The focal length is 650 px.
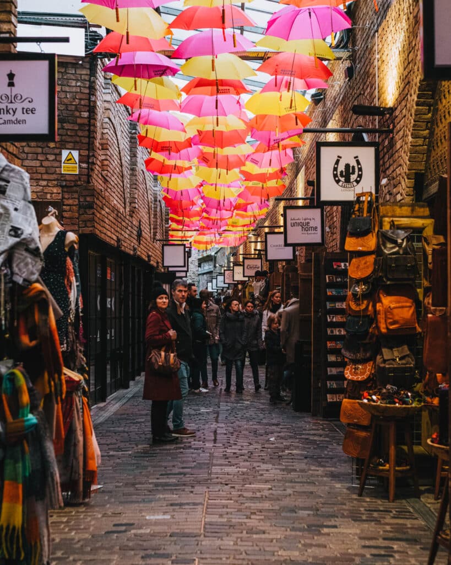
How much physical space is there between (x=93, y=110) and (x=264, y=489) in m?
6.51

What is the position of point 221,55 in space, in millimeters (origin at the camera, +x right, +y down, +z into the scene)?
(-61, -3154, 9094)

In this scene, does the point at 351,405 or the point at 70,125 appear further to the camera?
the point at 70,125

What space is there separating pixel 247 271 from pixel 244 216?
4.84 metres

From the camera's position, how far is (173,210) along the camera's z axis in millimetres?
19141

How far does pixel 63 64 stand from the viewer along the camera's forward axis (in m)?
9.98

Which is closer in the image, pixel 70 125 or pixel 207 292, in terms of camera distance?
pixel 70 125

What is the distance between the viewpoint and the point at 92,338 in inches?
419

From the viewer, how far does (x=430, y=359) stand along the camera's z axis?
4.17 m

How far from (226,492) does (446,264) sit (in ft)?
9.88

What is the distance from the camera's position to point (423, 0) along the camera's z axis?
331 cm

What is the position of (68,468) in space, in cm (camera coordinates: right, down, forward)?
(-117, 138, 486)

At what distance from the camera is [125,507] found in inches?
204

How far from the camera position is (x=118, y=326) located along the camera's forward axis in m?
13.2

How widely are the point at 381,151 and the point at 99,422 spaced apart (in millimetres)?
5449

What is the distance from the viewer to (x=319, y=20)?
793 cm

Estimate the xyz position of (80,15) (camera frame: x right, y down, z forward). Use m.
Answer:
(-2.38, -4.39, 10.76)

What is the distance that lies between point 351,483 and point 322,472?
17.9 inches

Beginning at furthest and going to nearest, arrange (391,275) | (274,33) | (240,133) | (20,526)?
(240,133) > (274,33) > (391,275) > (20,526)

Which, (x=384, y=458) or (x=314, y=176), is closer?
(x=384, y=458)

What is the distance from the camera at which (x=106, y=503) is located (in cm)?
532

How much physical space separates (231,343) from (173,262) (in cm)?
846

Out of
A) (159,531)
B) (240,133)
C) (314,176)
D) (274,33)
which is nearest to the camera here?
(159,531)
